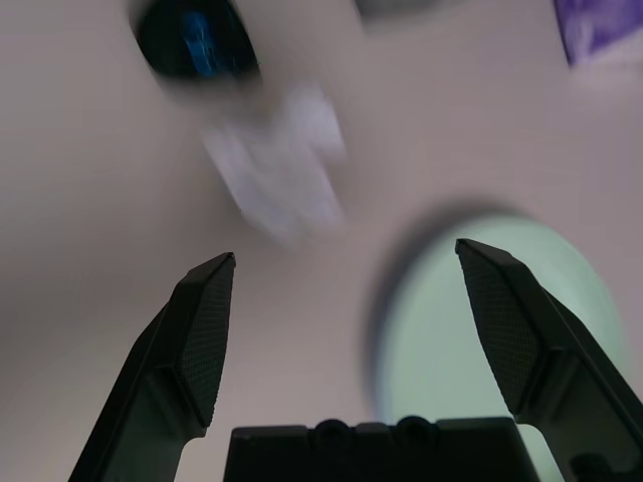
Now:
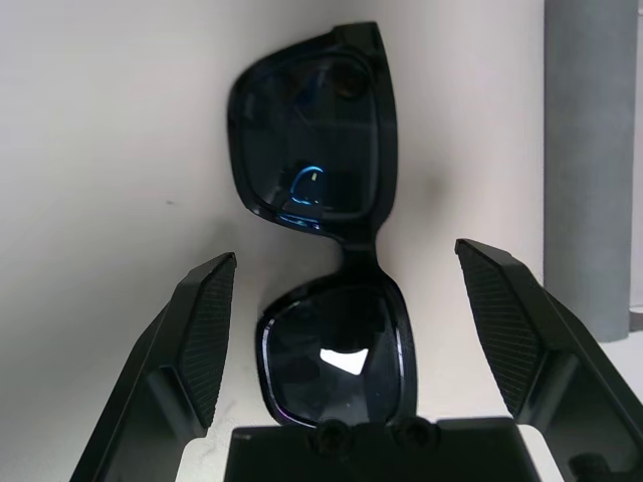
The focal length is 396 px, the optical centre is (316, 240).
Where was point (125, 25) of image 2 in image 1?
out of view
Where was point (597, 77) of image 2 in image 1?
out of view
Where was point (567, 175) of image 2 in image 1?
out of view
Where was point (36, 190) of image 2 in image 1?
out of view
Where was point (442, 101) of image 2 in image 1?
out of view
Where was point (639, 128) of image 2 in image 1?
out of view
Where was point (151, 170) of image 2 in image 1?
out of view
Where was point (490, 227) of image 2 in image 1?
out of view
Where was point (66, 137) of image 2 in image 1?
out of view
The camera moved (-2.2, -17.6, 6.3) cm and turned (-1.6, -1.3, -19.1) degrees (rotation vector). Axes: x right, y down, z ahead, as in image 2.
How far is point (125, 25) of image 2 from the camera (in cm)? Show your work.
In image 1: out of view, so can't triangulate
Depth: about 12.2 cm
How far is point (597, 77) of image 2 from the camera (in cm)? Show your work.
In image 1: out of view, so can't triangulate
Depth: about 16.4 cm
